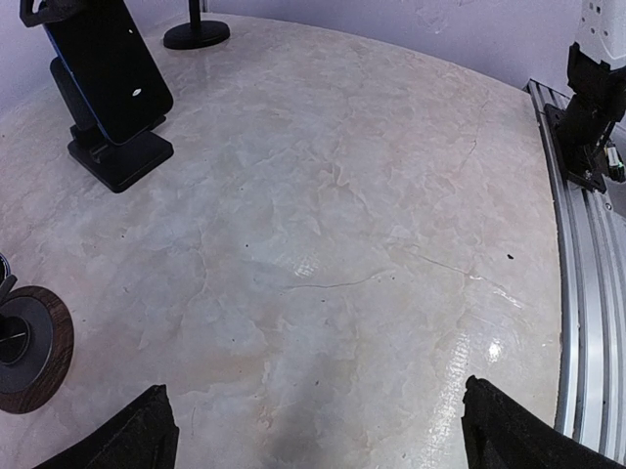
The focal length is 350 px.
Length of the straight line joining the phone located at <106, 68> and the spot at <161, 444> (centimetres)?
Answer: 26 centimetres
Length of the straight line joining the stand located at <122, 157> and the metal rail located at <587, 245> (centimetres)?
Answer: 45 centimetres
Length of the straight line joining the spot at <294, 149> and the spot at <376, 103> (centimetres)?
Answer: 13 centimetres
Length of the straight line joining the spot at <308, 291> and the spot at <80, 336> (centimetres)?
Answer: 16 centimetres
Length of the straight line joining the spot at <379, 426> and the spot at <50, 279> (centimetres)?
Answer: 24 centimetres
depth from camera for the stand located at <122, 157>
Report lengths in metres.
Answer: 0.28 metres
